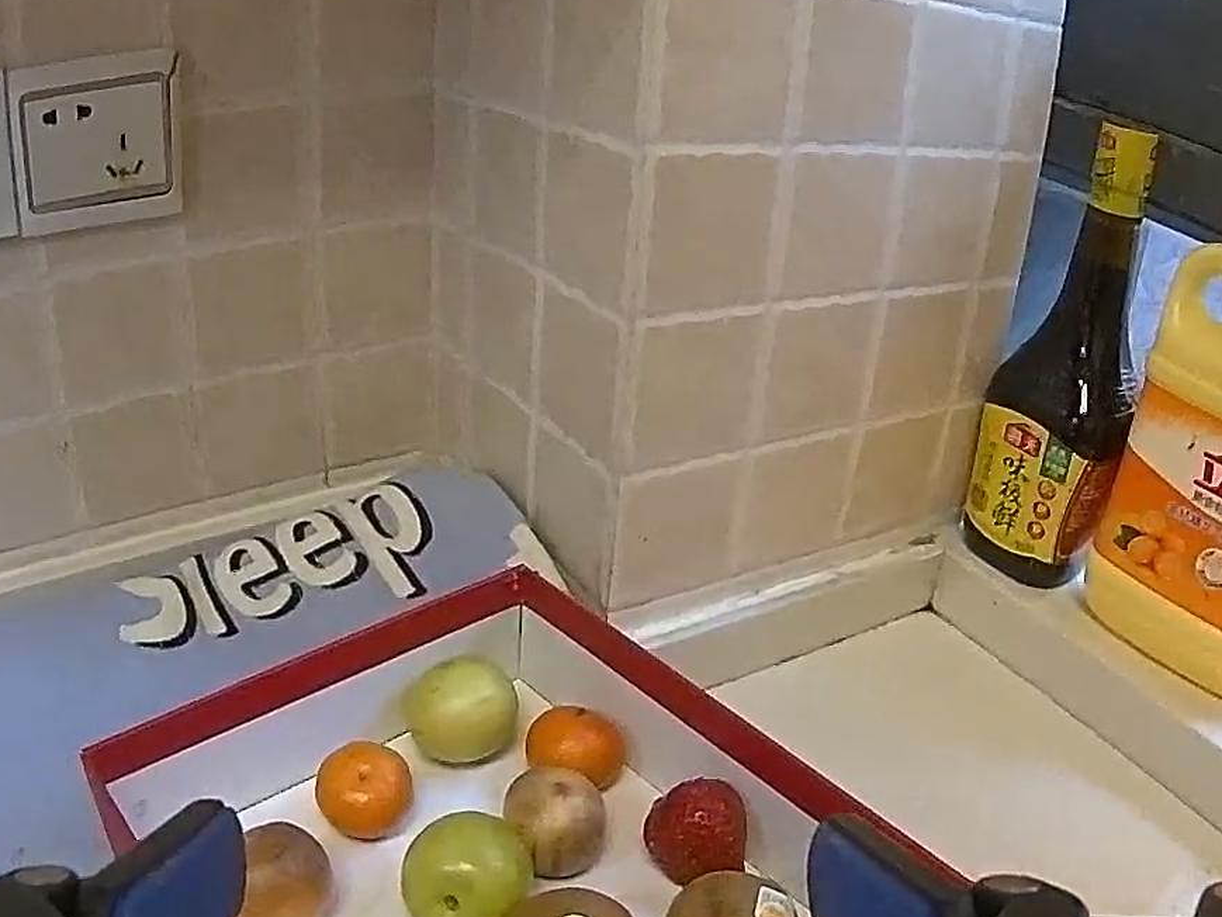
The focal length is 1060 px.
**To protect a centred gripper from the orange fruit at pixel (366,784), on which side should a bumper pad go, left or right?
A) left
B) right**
A

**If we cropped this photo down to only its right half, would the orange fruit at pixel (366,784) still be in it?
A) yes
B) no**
B

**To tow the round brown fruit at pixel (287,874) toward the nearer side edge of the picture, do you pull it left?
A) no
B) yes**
B

